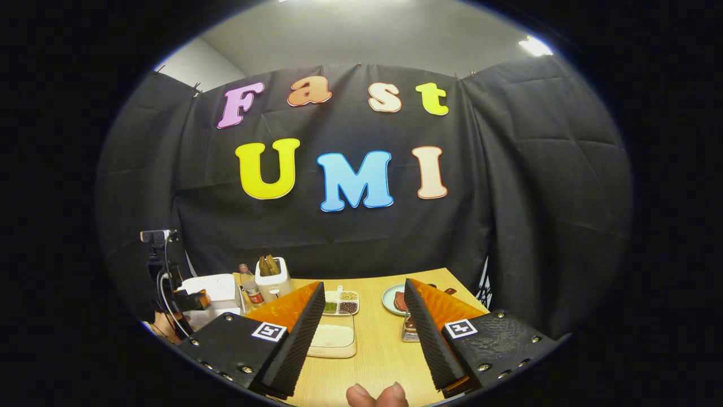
Can you tell how far the point at <310, 252> is from the camera? Tell me briefly.

83.6 centimeters from the camera.

How far is the point at <506, 144> from me, looking through this camera? Tell me briefly.

The depth is 69.1 centimeters.

Judge whether the point at <249, 206> lies more than 31 centimeters away from the camera. Yes or no?

Yes.

How far from the camera would you say the point at <301, 271> is? Tell me briefly.

Somewhere near 83.5 centimeters.

quick check: the point at <404, 278> or the point at <408, 220> closer to cam? Tell me briefly.

That would be the point at <404, 278>.

